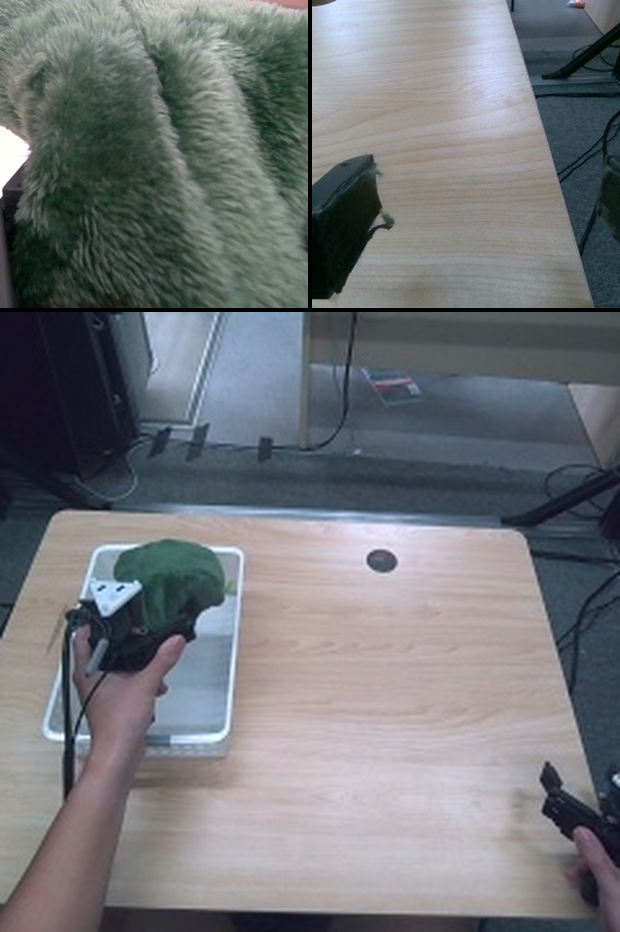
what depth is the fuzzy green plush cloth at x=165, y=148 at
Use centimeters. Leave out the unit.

6.3

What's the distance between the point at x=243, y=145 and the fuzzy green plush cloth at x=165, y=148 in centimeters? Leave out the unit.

1.8

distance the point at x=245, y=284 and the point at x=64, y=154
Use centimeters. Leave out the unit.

4.8

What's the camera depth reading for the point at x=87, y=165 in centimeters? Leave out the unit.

6.4

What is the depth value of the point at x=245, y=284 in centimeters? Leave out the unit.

5.8

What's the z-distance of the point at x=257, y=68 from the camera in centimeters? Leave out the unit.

7.2

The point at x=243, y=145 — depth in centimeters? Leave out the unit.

6.6

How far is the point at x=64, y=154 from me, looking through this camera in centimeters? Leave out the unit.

6.5

